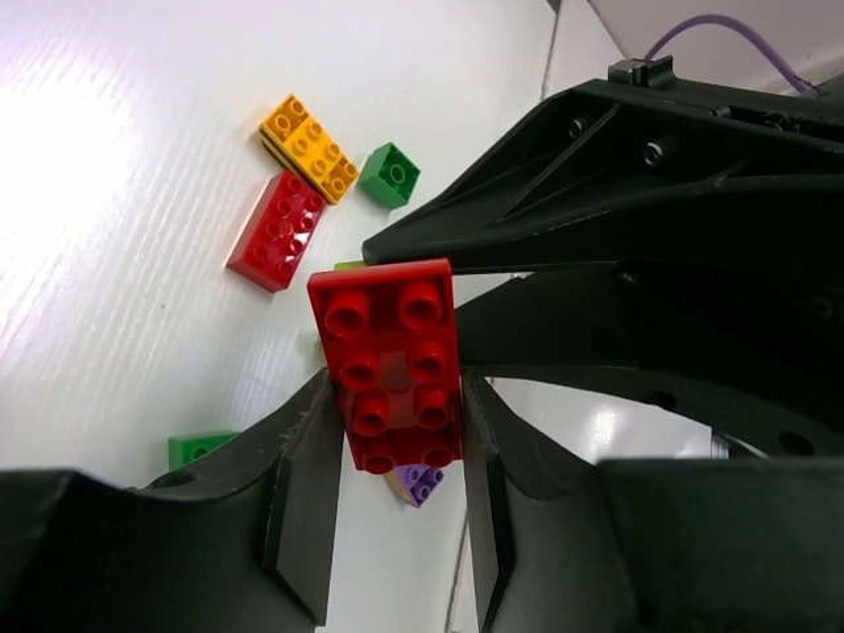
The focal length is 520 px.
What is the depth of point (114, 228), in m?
0.250
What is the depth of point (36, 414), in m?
0.222
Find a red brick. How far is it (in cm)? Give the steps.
Position in the image: (389, 323)
Edge pixels: (330, 375), (457, 361)
Apparent size = √((457 − 330)² + (375 − 361)²) = 128 px
Actual size ≈ 3.2 cm
Distance = focal length × actual size ÷ apparent size = 520 × 3.2 ÷ 128 = 13.0 cm
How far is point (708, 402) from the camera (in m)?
0.138
